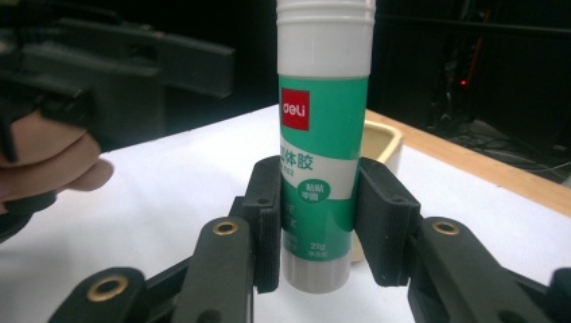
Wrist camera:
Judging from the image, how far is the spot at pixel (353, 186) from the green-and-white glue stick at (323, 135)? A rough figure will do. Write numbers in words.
Two centimetres
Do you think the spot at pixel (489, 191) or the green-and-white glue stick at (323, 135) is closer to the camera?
The green-and-white glue stick at (323, 135)
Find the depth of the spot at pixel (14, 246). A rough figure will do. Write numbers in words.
Twenty-nine centimetres
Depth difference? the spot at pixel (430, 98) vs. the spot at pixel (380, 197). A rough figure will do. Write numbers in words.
One hundred forty-seven centimetres
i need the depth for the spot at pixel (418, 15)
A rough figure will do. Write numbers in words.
One hundred thirty-seven centimetres
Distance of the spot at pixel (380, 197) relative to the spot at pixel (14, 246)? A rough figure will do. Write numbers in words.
Thirty-seven centimetres
